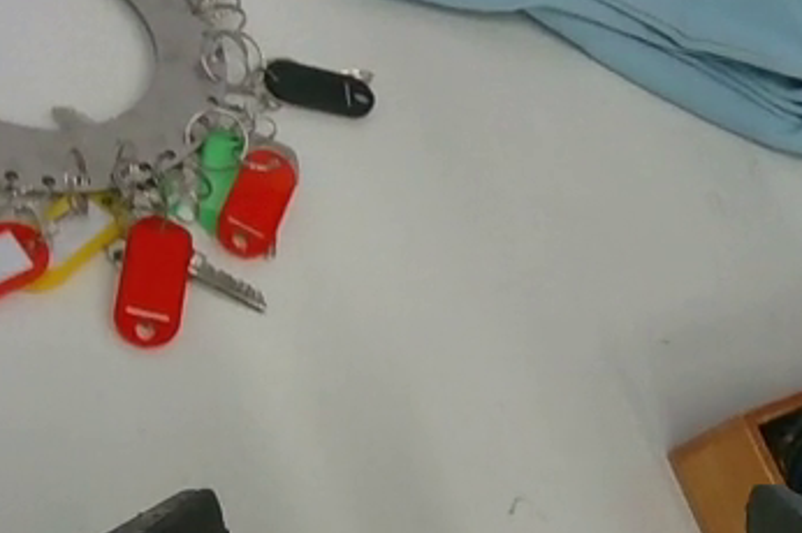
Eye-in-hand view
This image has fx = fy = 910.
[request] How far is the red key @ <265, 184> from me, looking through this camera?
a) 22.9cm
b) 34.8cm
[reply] b) 34.8cm
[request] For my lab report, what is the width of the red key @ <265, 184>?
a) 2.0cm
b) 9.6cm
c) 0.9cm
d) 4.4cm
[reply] a) 2.0cm
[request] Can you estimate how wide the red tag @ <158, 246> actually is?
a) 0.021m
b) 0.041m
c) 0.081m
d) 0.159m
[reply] a) 0.021m
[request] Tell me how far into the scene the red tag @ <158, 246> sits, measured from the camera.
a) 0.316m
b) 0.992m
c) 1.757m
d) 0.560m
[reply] a) 0.316m
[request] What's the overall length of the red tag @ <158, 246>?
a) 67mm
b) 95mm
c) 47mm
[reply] c) 47mm
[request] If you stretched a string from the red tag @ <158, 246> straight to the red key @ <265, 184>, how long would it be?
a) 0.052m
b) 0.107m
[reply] a) 0.052m
